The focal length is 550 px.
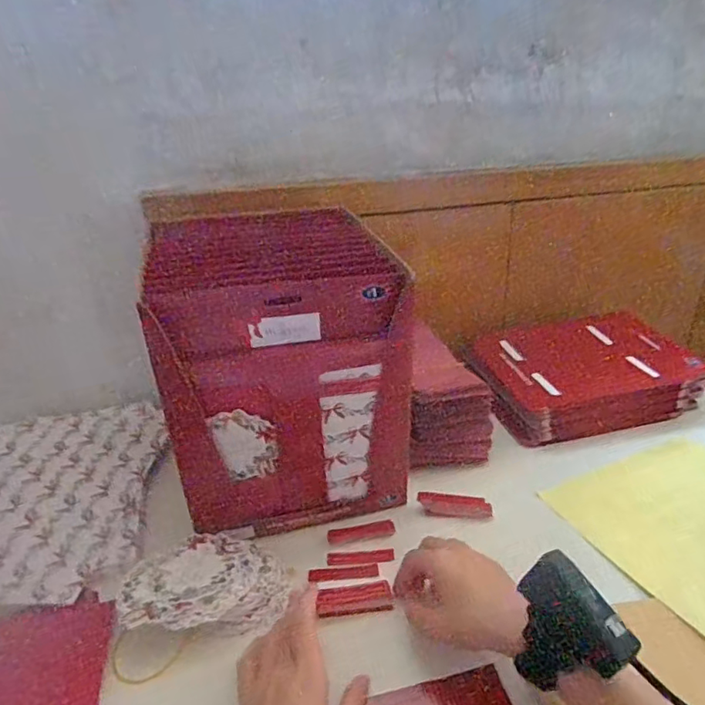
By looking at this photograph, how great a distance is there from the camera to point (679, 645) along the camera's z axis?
379 mm

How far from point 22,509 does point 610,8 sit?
2.913 feet

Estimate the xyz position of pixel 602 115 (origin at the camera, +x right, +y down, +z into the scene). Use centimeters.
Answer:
(36.6, -34.2, 80.3)

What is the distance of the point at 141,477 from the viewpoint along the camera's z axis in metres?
0.575

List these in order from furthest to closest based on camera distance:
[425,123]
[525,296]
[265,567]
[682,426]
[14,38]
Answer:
[525,296]
[425,123]
[682,426]
[14,38]
[265,567]

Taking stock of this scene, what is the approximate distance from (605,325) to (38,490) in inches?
28.15

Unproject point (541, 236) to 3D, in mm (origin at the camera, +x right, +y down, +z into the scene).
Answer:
(278, -167, 795)

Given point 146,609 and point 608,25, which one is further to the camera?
point 608,25

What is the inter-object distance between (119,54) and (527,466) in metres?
0.597

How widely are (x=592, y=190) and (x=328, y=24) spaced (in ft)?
1.408

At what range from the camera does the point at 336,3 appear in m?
0.632

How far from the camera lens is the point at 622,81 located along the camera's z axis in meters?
0.788

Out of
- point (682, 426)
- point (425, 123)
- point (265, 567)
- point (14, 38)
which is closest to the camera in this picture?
point (265, 567)

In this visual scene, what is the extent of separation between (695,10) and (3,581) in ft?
3.410

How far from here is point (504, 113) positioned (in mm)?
747

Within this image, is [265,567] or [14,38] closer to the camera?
[265,567]

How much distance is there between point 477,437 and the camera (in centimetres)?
59.2

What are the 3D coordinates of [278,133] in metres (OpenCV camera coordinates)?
(-0.083, -0.254, 0.682)

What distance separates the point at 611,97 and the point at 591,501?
0.594 m

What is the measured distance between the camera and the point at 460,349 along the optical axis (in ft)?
2.490

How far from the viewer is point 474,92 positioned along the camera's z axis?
0.720 m

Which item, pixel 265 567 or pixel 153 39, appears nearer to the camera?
pixel 265 567

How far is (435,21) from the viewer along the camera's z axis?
0.666 metres
